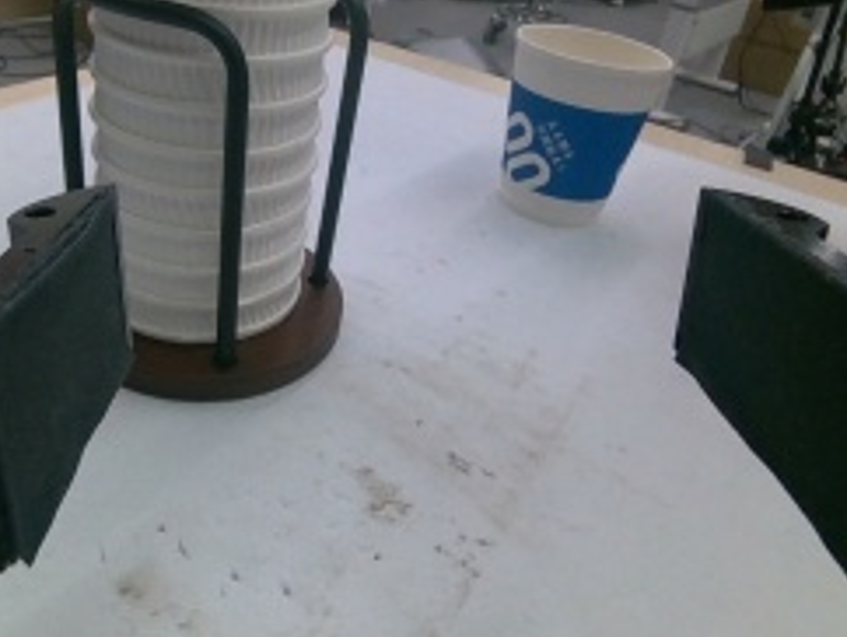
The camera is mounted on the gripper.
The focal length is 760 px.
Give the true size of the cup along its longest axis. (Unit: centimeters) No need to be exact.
11 cm
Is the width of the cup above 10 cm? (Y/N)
N
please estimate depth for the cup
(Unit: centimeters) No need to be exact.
36 cm
